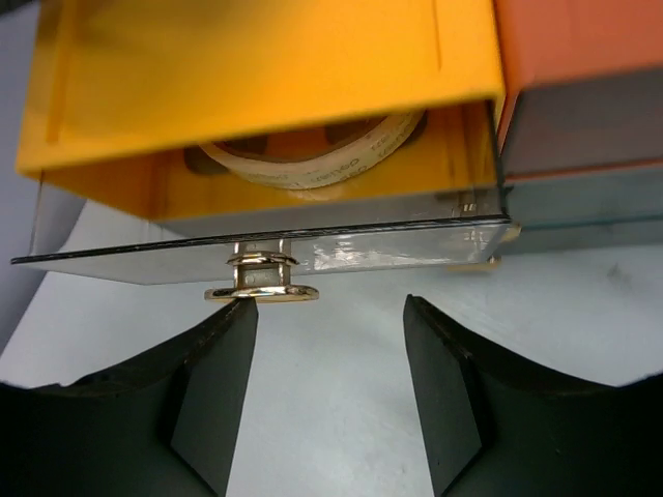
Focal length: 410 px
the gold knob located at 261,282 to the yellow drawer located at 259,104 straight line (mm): 58
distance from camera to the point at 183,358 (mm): 87
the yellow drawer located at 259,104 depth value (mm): 122
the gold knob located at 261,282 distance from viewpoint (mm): 140
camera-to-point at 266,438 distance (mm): 332
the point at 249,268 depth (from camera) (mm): 139
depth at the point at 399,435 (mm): 306
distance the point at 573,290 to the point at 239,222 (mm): 246
